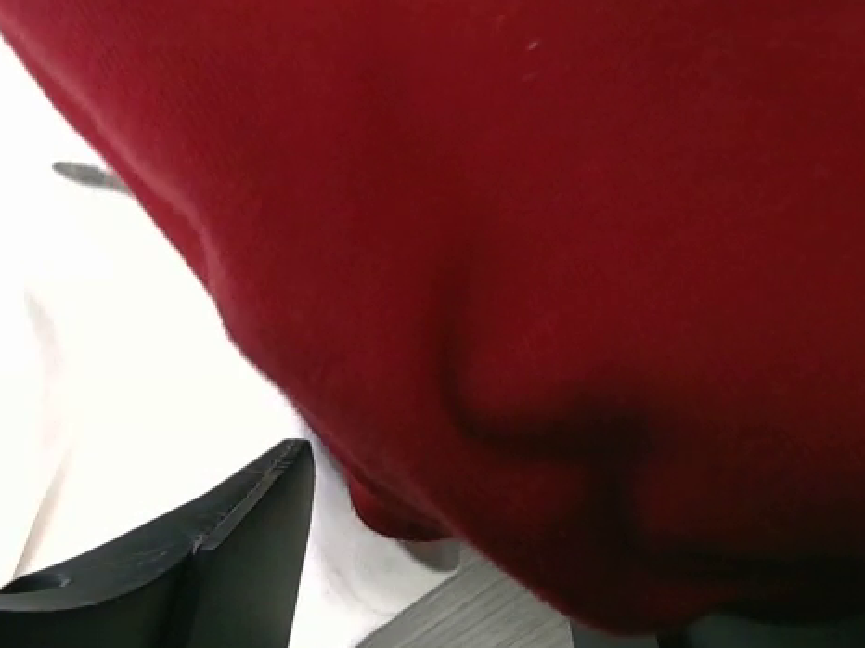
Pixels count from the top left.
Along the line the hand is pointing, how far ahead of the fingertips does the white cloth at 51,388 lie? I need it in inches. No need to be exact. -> around 2 inches
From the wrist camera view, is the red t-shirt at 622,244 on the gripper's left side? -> no
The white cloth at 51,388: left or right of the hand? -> left
